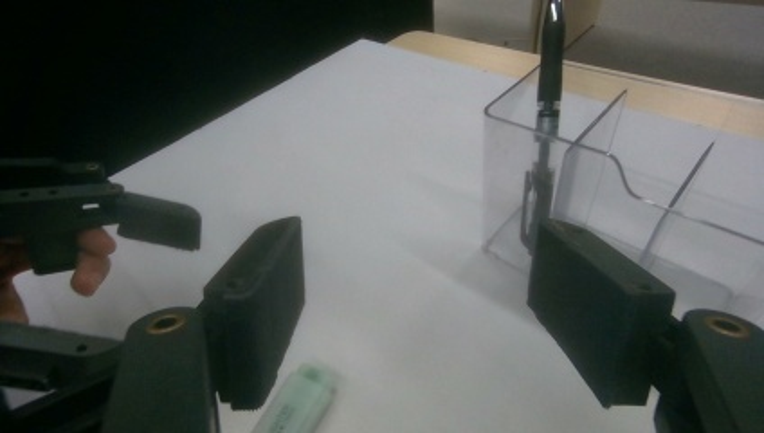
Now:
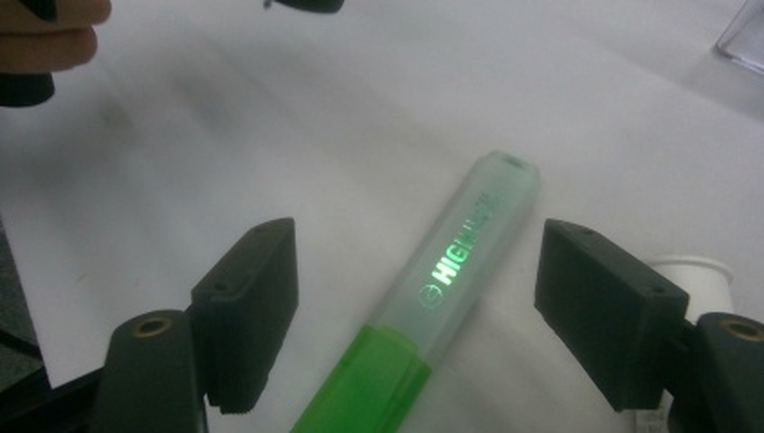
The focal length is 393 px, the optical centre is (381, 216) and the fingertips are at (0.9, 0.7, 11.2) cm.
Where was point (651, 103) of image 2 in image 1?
[431, 299]
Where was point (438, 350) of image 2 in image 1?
out of view
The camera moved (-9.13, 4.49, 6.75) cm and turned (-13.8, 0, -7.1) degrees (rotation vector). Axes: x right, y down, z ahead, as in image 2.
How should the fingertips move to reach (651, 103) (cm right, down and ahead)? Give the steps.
In image 1: (431, 299)
Lens distortion: small
Without the rotation = (431, 299) rotated by (13.8, 0, 7.1) degrees = (425, 209)
Parallax in x = 425 - 651 = -226 px
Pixels from centre = 425 - 381 = 44 px
Depth = (focal length * move right - pixels from centre * move ahead) / parallax = (393 * (-9.13) - 44 * 6.75) / (-226) = (-3588.09 - 297) / (-226) = -3885.09 / (-226) = 17.2 cm
Right of the camera = (x - centre x) * depth / focal length = (651 - 381) * 17.2 / 393 = 11.8 cm
Down from the camera = (y - centre y) * depth / focal length = (103 - 216) * 17.2 / 393 = -4.9 cm
From the fingertips = (right, down, depth) - fingertips = (11.8, -4.9, 17.2) - (0.9, 0.7, 11.2) = (10.9, -5.6, 6.0) cm
Between the fingers? no
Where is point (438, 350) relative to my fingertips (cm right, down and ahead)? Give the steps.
In image 1: out of view, so can't triangulate
Depth by eye ≈ 11.3 cm
Right of the camera = (x - centre x) * depth / focal length = (438 - 381) * 11.3 / 393 = 1.6 cm
Down from the camera = (y - centre y) * depth / focal length = (350 - 216) * 11.3 / 393 = 3.9 cm
From the fingertips = (right, down, depth) - fingertips = (1.6, 3.9, 11.3) - (0.9, 0.7, 11.2) = (0.7, 3.2, 0.1) cm
Between the fingers? no
